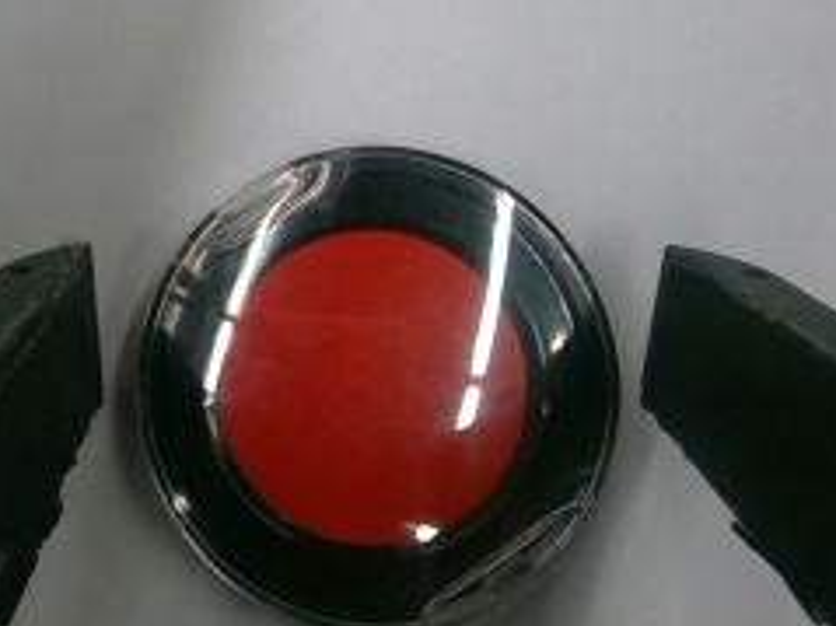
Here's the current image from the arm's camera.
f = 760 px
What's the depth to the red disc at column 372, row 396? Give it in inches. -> 4.0 in
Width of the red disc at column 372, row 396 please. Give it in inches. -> 1.6 in
